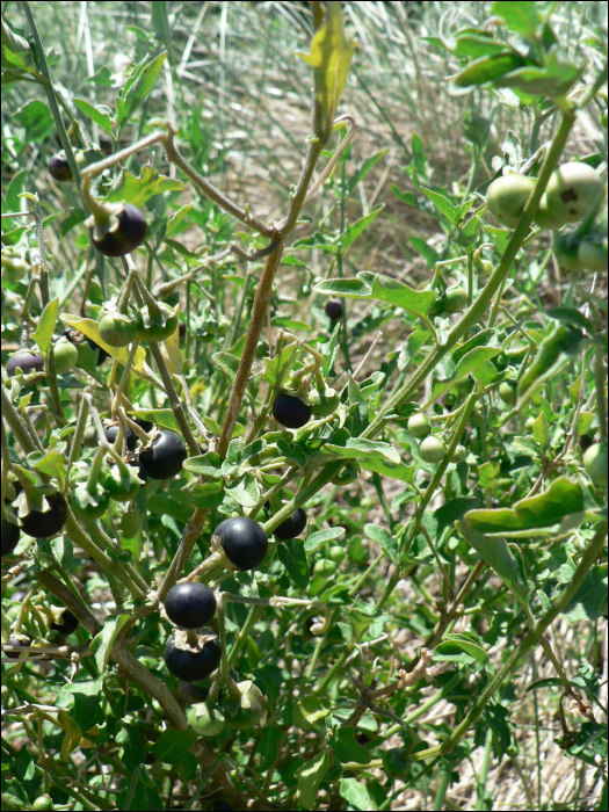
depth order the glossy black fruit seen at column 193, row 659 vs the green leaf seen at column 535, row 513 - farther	The glossy black fruit.
